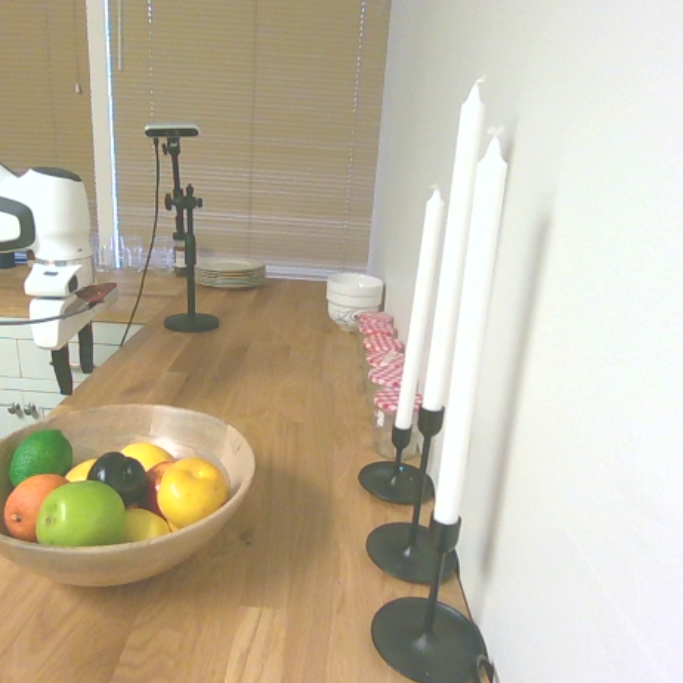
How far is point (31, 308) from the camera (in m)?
0.85
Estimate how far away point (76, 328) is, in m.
0.93
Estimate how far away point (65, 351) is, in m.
0.91
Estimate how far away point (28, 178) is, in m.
0.84
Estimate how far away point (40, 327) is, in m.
0.85
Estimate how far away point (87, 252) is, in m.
0.90
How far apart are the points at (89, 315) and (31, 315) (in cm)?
14.1
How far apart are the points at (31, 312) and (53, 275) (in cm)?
6.4
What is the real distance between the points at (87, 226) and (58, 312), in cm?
14.3
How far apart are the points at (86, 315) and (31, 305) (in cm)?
12.8
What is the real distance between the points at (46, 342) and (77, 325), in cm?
8.4
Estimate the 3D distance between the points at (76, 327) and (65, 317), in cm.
4.4
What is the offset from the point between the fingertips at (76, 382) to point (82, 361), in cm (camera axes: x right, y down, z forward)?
0.0, -3.5, 3.0
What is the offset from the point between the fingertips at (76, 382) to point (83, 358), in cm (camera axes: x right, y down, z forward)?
0.3, -4.0, 2.8
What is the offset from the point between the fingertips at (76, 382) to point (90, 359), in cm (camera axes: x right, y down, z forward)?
1.5, -3.7, 3.1
